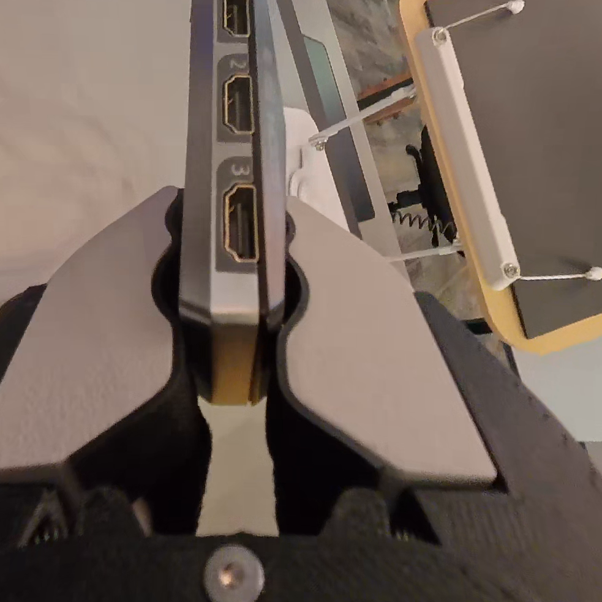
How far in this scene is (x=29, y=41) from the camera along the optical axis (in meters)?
0.26

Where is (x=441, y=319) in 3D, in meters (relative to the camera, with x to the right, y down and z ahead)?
(0.023, 0.002, 0.092)

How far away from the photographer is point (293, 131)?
52.4 cm

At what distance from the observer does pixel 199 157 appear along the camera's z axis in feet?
0.29

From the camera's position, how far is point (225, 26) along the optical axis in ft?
0.33

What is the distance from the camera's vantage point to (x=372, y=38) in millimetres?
3412

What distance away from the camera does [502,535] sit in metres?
0.07

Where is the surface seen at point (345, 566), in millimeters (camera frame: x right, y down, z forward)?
(3, 26, 56)

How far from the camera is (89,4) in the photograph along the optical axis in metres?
0.30

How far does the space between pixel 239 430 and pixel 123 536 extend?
31.8 cm

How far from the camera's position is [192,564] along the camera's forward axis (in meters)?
0.05
